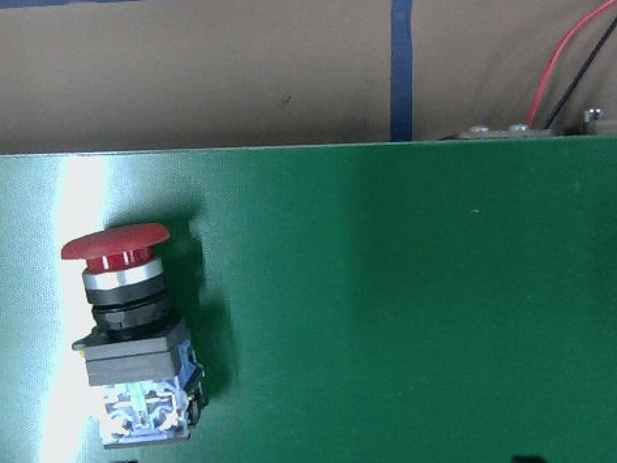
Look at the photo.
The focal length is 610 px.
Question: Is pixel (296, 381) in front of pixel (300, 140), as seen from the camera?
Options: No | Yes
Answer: Yes

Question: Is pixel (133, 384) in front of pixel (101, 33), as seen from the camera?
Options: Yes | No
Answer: Yes

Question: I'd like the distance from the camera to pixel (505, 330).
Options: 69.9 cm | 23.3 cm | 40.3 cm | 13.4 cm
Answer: 23.3 cm

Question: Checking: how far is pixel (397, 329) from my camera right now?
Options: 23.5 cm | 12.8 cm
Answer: 23.5 cm

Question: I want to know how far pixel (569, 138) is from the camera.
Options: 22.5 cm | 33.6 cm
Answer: 22.5 cm

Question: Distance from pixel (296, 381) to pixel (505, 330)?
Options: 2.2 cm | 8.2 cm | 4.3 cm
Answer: 8.2 cm

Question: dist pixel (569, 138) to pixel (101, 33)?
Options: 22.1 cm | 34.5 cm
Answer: 22.1 cm

